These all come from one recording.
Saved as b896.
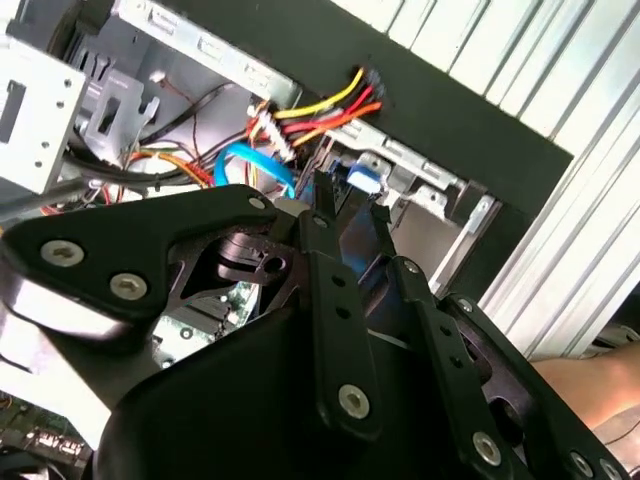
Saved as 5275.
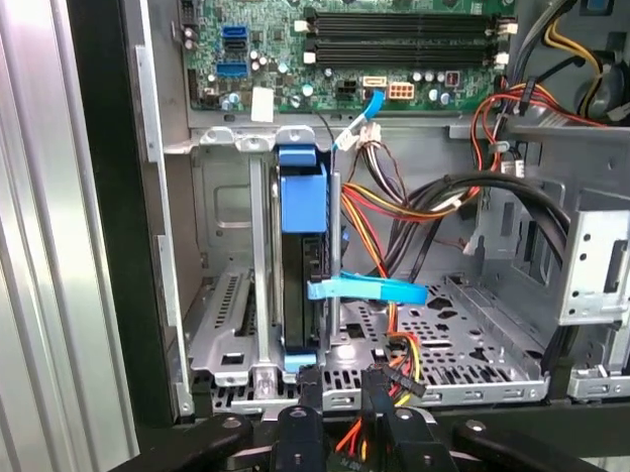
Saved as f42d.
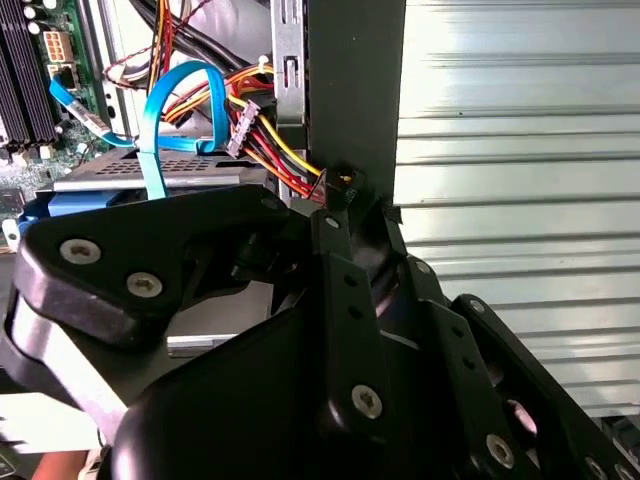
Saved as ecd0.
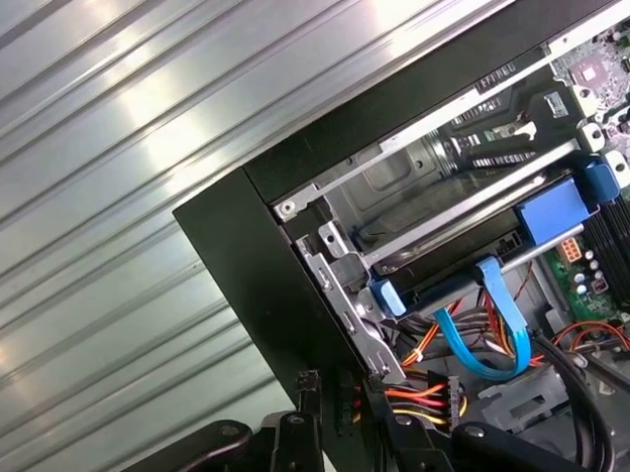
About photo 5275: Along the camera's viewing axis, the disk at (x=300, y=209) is 186 millimetres out.
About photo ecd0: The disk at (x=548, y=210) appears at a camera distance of 177 millimetres.
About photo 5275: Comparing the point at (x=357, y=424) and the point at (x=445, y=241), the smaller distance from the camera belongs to the point at (x=357, y=424).
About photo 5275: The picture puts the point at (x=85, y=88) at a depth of 150 millimetres.
